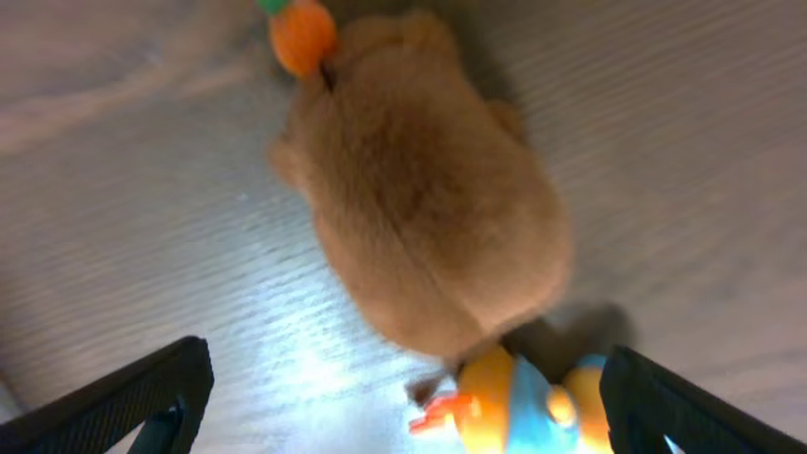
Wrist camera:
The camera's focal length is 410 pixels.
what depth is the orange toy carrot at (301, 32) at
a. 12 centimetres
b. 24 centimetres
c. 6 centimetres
a
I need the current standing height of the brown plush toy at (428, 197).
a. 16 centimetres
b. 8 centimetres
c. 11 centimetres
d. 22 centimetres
b
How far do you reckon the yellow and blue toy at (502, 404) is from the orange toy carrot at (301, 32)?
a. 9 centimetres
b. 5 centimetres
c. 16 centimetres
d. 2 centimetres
c
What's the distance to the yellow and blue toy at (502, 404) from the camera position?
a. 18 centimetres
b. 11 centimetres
a
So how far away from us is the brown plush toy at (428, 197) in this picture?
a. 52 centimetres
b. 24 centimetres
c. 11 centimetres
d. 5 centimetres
c
